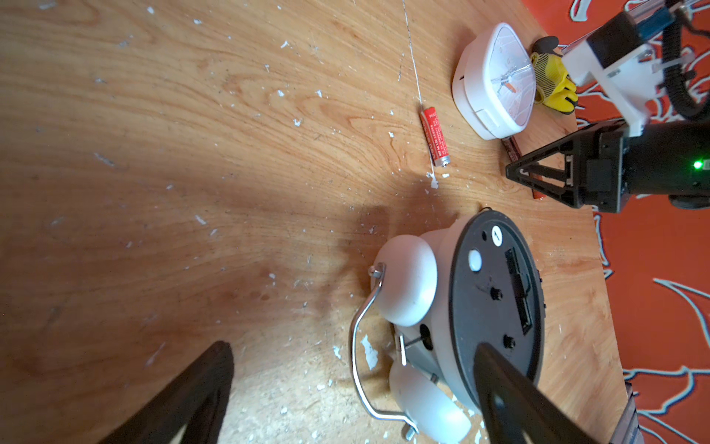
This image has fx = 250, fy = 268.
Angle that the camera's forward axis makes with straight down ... 36°
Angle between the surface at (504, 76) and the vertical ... 76°
